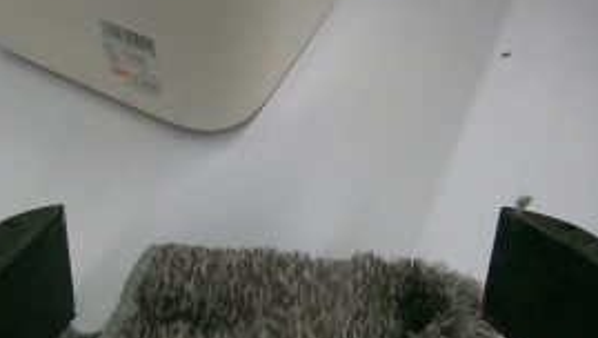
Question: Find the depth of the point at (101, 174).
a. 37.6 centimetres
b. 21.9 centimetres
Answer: b. 21.9 centimetres

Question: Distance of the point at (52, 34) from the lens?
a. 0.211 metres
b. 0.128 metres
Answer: a. 0.211 metres

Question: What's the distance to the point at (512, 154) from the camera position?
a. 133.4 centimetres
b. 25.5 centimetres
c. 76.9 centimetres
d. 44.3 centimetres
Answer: b. 25.5 centimetres

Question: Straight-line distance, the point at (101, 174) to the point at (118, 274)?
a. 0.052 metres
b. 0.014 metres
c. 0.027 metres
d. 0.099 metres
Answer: a. 0.052 metres

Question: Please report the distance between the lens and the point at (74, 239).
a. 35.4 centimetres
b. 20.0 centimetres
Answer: b. 20.0 centimetres

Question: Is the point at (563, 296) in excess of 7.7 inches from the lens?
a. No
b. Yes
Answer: a. No

